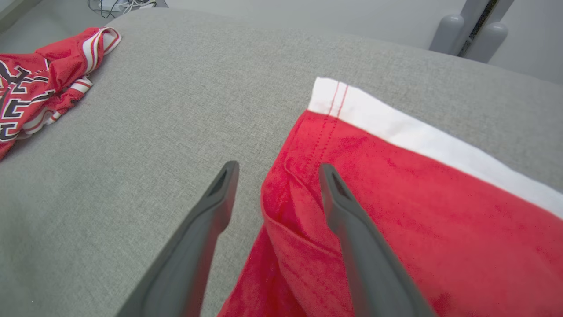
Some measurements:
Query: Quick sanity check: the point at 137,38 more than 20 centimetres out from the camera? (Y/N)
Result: Y
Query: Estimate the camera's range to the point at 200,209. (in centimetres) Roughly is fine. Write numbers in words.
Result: eight centimetres
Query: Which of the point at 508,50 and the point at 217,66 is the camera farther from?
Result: the point at 508,50
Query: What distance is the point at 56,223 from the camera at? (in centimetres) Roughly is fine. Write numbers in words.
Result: twenty centimetres
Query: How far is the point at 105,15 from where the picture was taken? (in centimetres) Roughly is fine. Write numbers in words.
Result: one hundred forty centimetres
